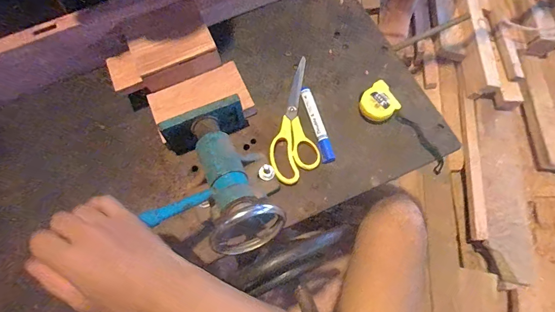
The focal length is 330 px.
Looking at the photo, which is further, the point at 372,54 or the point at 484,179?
the point at 484,179

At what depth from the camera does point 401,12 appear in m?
1.125

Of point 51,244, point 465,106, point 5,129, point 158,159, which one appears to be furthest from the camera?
point 465,106

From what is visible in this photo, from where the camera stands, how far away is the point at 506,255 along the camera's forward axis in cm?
98.8

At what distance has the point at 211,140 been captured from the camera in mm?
447

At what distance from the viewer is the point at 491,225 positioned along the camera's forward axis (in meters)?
1.007

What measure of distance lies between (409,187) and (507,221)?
30.1cm

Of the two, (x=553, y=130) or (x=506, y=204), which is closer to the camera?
(x=506, y=204)

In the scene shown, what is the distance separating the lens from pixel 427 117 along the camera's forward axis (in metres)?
0.549

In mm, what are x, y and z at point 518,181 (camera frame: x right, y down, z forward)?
(794, 84, 1088)

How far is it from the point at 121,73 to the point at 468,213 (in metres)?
1.046

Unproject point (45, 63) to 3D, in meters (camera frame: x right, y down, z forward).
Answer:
(-0.387, -0.155, 0.552)

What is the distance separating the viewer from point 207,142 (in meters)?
0.450

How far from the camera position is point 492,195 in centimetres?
103.8

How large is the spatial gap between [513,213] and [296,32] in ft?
3.008

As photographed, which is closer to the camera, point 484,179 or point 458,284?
point 458,284

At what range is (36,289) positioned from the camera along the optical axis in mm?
460

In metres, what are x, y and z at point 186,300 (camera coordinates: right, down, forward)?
(-0.088, 0.139, 0.320)

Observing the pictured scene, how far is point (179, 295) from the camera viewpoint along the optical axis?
0.320m

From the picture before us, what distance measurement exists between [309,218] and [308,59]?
11.27 inches

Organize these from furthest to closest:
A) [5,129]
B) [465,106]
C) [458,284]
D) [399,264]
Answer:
[465,106], [458,284], [5,129], [399,264]

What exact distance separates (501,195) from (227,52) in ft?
3.186

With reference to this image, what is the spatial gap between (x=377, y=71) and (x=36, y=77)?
58.7cm
